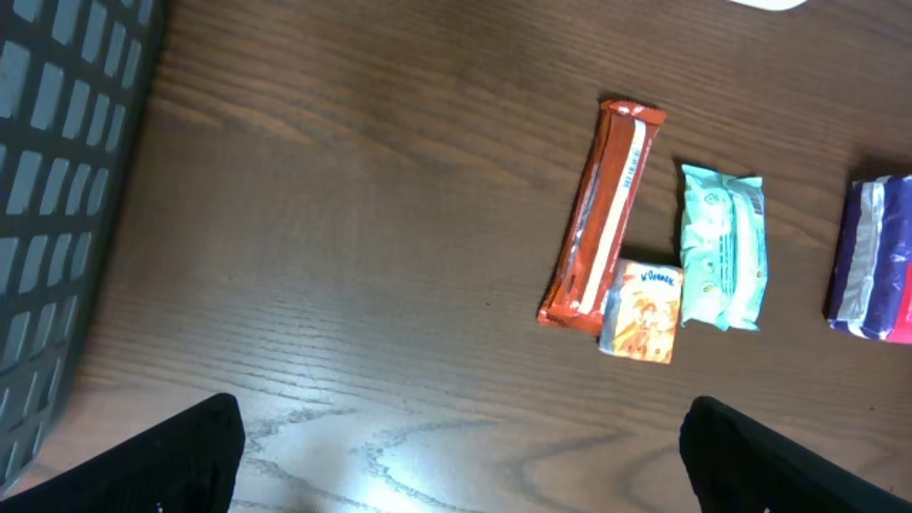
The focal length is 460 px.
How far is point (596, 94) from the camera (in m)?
0.360
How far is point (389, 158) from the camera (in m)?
0.332
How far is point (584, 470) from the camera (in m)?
0.375
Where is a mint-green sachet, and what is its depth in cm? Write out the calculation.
Position in the image: (723, 232)
Endpoints: (724, 175), (724, 329)
Size in the image = 329 − 175 = 154 px
Actual size ≈ 12.0 cm
Depth = focal length × actual size ÷ size in the image = 460 × 12.0 ÷ 154 = 35.8 cm
